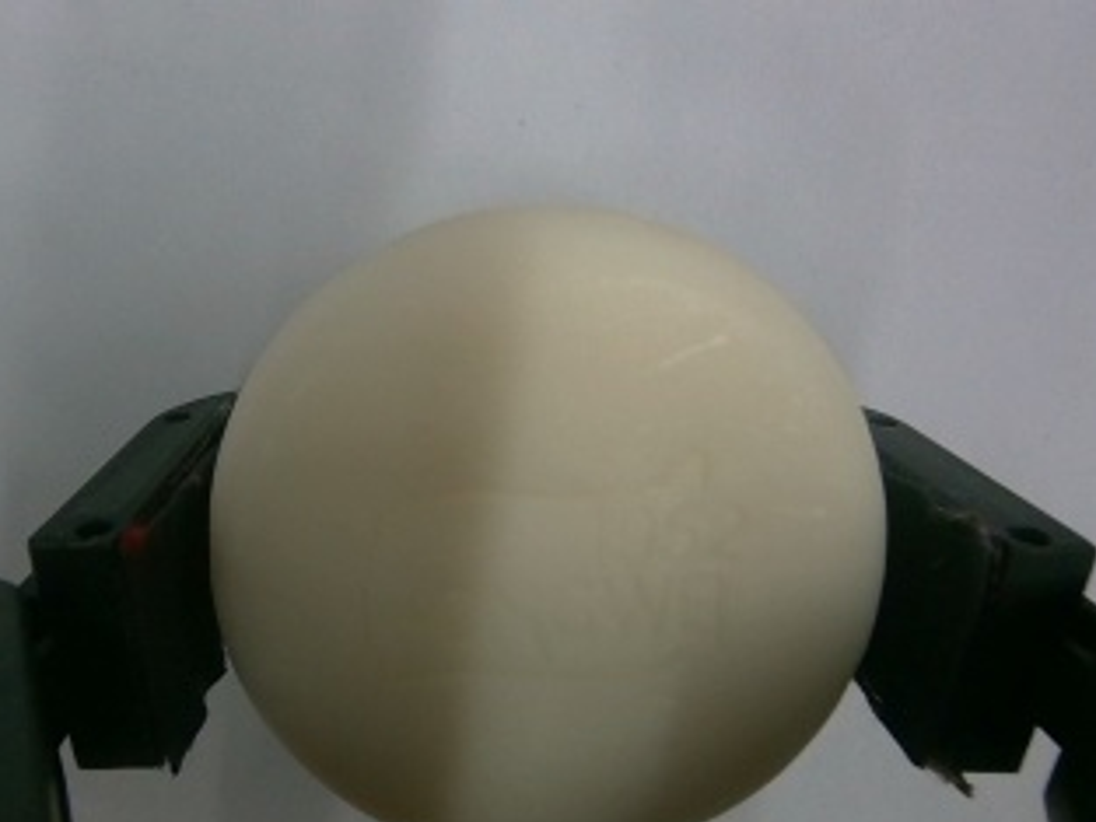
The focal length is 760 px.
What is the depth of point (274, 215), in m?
0.103
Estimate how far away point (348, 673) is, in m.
0.071
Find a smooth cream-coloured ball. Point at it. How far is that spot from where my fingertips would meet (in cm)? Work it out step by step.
Where the fingertips would meet: pixel (513, 470), depth ≈ 11.4 cm
Smooth cream-coloured ball: pixel (548, 515), depth ≈ 6.7 cm
Ahead = object depth − fingertip depth = 6.7 − 11.4 = -4.7 cm
Right of the fingertips ≈ -0.1 cm
Down from the fingertips ≈ 0.1 cm
Straight-line distance = √(ahead² + right² + down²) = √((-4.7)² + (-0.1)² + 0.1²) = 4.7 cm
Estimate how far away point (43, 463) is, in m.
0.108
